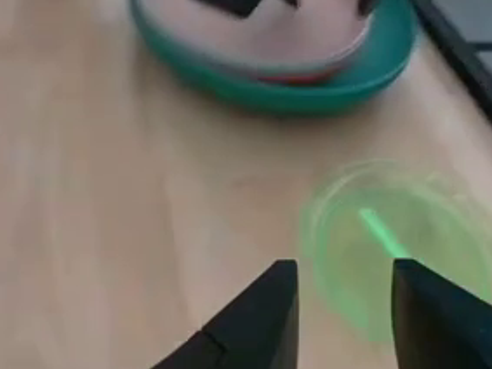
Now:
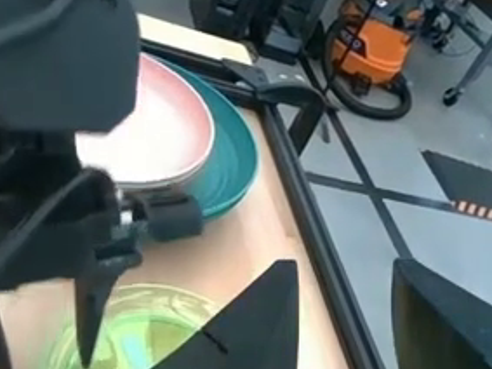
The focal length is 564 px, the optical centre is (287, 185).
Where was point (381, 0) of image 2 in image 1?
out of view
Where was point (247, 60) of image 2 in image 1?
out of view
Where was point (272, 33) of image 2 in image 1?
out of view
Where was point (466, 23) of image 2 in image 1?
out of view
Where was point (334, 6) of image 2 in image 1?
out of view
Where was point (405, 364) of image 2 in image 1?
on the gripper
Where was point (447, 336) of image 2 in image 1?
on the gripper
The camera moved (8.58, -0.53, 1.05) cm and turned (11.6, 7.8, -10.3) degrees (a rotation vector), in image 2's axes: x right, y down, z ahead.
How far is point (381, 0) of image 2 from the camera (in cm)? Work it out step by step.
Same point in image 1: out of view, so can't triangulate
Depth by eye ≈ 308.3 cm
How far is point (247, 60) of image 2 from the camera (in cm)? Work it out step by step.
Same point in image 1: out of view, so can't triangulate
Depth by eye ≈ 83.5 cm
